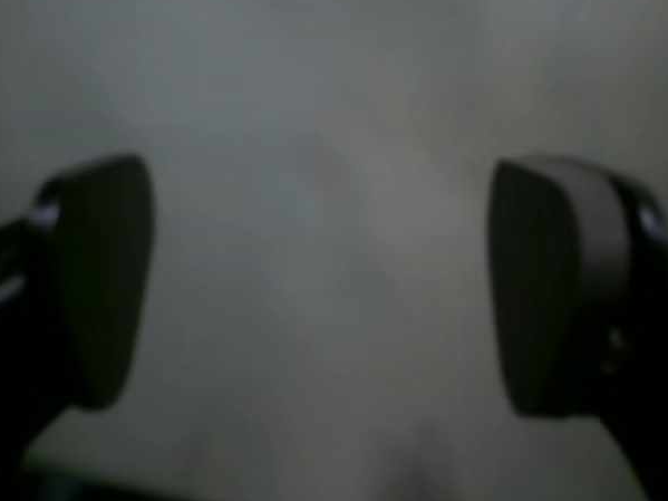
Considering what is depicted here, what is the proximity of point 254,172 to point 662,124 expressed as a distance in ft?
0.439

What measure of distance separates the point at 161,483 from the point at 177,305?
0.192 ft

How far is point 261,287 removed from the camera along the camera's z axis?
20.4 centimetres

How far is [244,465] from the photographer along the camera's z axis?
19.6cm

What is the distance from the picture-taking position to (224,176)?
0.213 m

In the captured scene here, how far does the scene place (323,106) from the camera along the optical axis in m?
0.210

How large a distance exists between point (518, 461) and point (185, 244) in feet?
0.421

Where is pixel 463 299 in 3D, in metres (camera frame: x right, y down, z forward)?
(0.041, 0.016, 0.193)

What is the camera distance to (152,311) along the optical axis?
0.210 metres

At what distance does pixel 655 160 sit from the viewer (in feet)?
0.623

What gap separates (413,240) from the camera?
0.650 feet

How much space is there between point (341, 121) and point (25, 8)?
0.466ft

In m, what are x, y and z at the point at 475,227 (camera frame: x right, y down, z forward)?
(0.045, -0.008, 0.195)

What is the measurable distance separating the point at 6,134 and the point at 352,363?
0.525ft

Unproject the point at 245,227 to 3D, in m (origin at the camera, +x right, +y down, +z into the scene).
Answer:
(-0.030, -0.008, 0.209)

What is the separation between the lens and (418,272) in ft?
0.644

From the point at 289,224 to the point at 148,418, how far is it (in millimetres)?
80

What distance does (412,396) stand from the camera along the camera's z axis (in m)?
0.191
